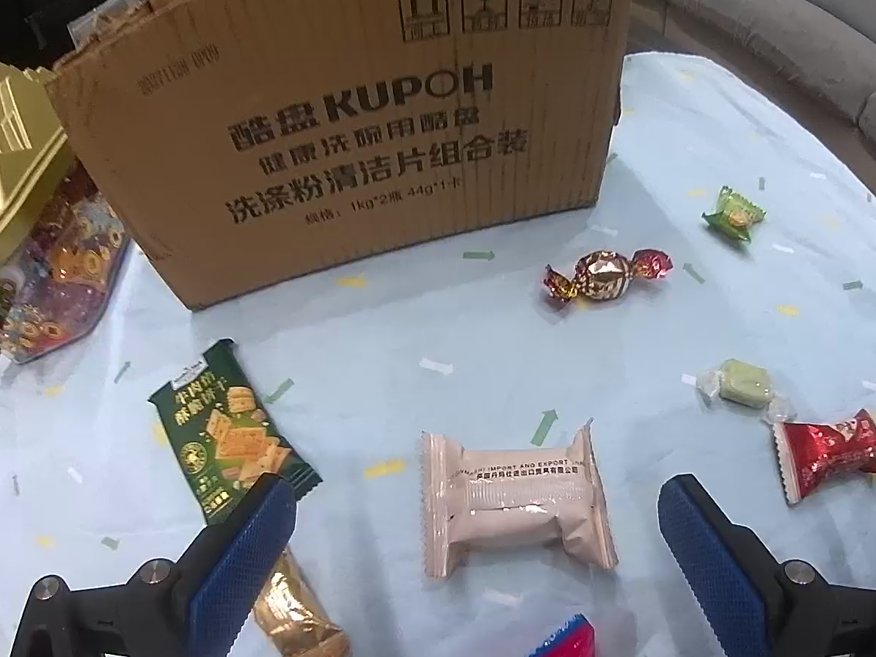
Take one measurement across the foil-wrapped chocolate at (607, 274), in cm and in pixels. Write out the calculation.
Actual size ≈ 2.2 cm
Opposite edges: (600, 250), (615, 297)
Apparent size = √((615 - 600)² + (297 - 250)²) = 49 px
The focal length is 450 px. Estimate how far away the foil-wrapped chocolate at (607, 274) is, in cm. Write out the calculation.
Distance = focal length × actual size / apparent size = 450 × 2.2 / 49 = 20.2 cm
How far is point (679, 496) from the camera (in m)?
0.10
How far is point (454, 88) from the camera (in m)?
0.15
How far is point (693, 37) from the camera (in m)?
0.89
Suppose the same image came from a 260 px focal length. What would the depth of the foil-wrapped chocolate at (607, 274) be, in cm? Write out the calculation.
Distance = focal length × actual size / apparent size = 260 × 2.2 / 49 = 11.7 cm
